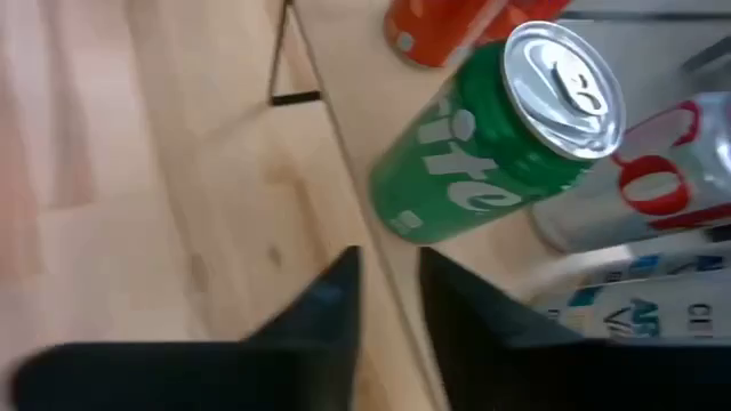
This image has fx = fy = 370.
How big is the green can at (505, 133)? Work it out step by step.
Physical span ≈ 12.7 cm
Opposite edges: (390, 228), (599, 56)
Span in pixels = √((599 − 390)² + (228 − 56)²) = 271 px
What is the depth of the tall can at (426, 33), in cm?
25.4
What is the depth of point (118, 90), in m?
0.342
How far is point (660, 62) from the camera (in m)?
2.204
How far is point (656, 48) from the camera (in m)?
2.237
